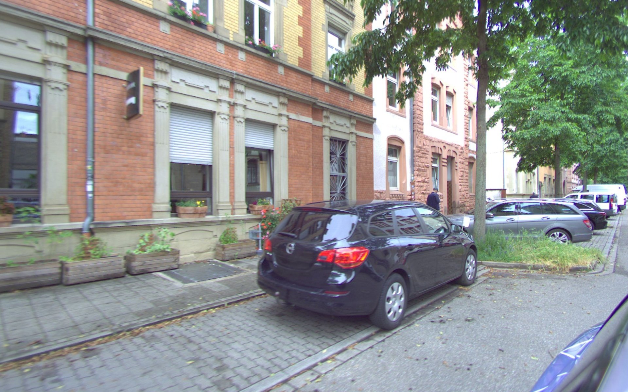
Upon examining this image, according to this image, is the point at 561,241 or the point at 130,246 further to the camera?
the point at 561,241

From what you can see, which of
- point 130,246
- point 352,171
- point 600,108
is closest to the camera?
point 130,246

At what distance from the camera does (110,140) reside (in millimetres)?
6123

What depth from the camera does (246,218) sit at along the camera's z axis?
819 centimetres

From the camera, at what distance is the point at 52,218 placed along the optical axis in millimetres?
5536

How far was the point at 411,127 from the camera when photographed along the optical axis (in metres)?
14.9

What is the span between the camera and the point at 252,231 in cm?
832

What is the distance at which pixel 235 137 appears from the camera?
317 inches

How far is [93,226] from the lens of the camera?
5836mm

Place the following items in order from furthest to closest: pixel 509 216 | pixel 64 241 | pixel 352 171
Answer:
pixel 352 171, pixel 509 216, pixel 64 241

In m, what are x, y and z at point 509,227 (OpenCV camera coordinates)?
(5.85, 1.00, 9.52)

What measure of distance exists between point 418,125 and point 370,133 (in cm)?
352

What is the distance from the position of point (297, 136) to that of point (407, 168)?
272 inches

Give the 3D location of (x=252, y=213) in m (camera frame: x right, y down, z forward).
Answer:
(-1.50, 0.54, 8.42)

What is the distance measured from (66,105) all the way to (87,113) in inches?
12.9

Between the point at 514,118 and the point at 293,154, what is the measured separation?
1684 centimetres

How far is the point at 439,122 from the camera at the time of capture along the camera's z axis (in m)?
17.2

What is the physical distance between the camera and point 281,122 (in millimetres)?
9095

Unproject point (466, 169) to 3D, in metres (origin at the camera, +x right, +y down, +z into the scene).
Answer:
(9.19, -1.29, 19.10)

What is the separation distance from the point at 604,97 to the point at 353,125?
48.0 feet

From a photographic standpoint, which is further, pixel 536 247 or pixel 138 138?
pixel 536 247

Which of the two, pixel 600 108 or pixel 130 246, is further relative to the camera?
pixel 600 108

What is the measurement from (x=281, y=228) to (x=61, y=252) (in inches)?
167
